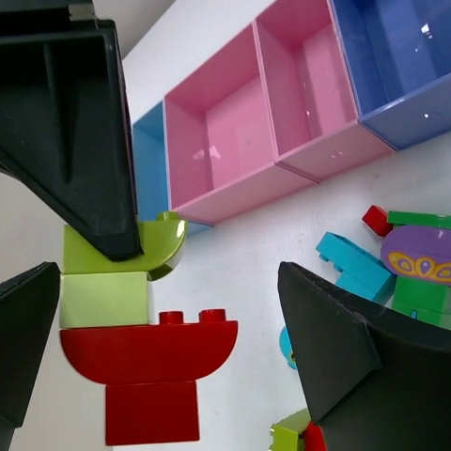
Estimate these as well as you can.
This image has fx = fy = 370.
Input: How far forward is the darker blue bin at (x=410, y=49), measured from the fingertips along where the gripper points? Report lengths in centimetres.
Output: 24
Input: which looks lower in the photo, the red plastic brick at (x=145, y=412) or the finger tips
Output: the red plastic brick at (x=145, y=412)
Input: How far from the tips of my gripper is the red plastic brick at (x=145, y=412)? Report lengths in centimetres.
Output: 5
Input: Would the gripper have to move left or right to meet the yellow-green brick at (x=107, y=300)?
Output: left
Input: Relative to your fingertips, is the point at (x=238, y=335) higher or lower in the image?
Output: lower
